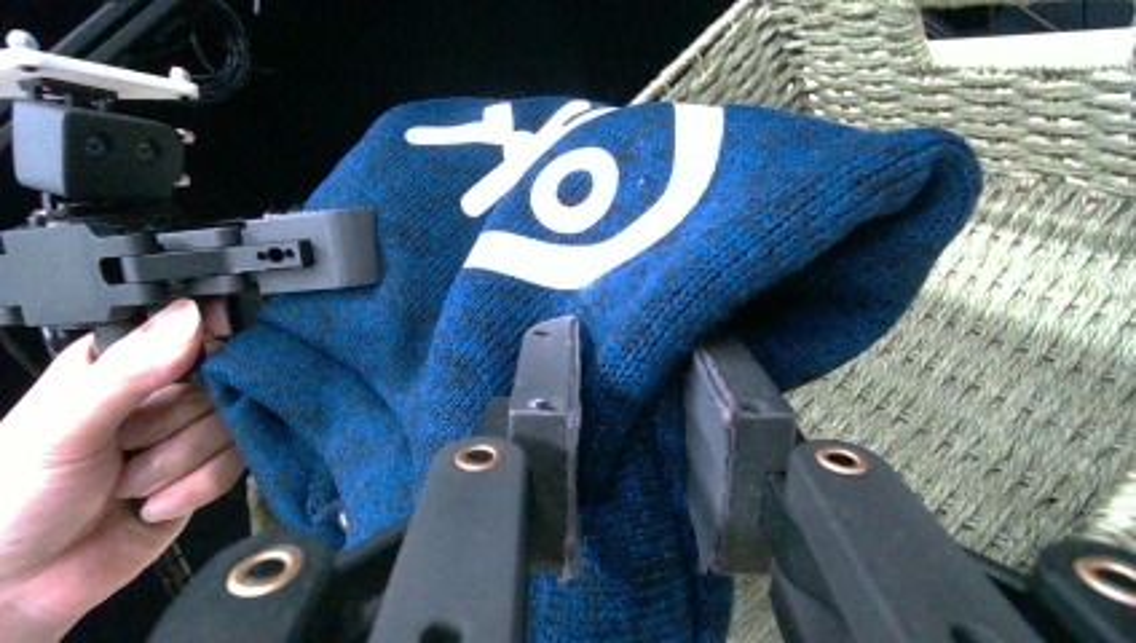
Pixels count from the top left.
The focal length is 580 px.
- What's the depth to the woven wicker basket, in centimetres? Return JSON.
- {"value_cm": 22.9}
